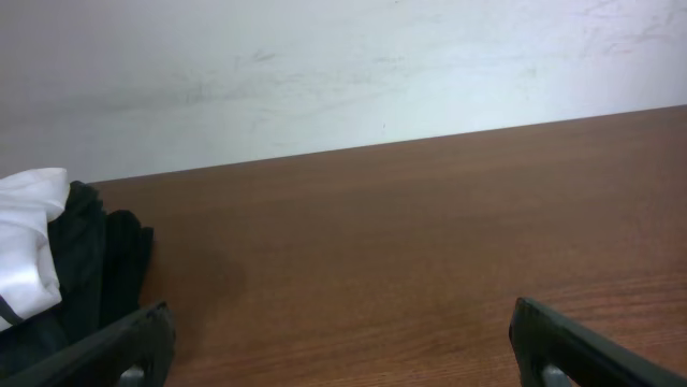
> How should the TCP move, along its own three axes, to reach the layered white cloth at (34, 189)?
11.0 in left / 2.4 in down / 8.2 in forward.
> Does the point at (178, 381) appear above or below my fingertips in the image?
Below.
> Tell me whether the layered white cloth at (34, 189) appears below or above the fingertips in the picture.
Above.
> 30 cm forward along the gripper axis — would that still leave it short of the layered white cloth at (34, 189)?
Nope.
